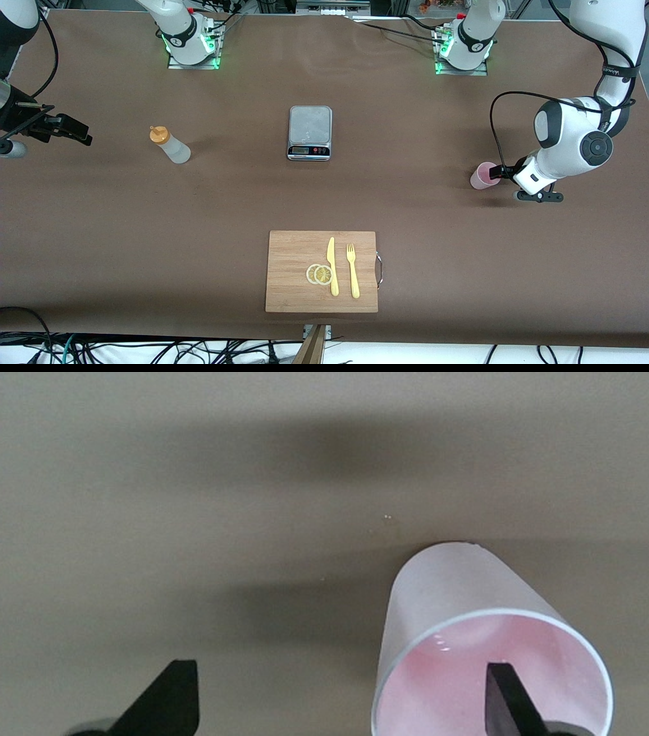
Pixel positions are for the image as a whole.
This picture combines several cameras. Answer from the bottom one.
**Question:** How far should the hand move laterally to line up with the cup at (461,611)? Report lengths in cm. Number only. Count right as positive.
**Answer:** 3.6

